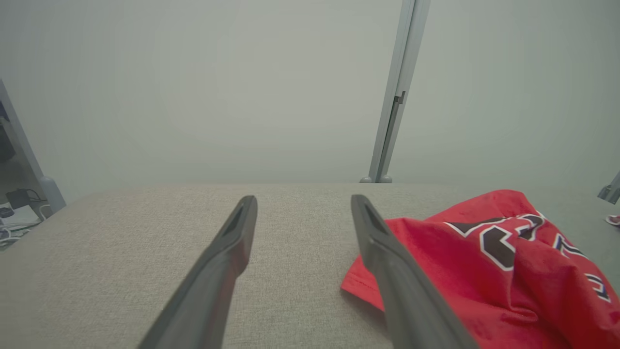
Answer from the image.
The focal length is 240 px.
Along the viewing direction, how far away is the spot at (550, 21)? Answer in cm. 60.0cm.
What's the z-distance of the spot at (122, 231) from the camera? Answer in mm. 293mm.
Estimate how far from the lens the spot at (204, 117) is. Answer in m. 0.620m.
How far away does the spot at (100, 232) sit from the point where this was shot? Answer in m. 0.290m.
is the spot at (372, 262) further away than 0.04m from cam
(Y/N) Y.
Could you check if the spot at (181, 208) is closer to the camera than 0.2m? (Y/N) N.
